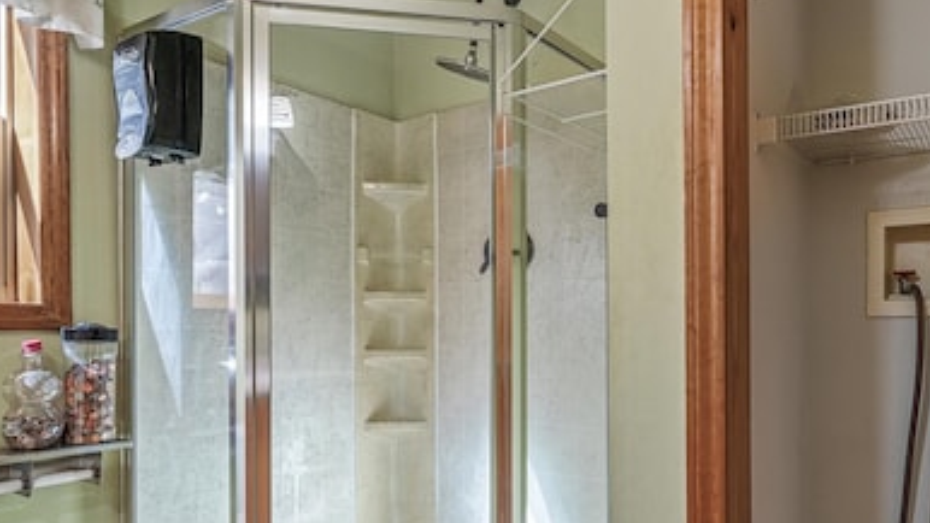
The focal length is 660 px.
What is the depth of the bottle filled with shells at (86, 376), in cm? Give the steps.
Endpoints: (89, 322), (89, 444)
Real size ≈ 29.9 cm
Size in the image = 444 - 322 = 122 px
Depth = focal length × real size / size in the image = 660 × 29.9 / 122 = 161.8 cm
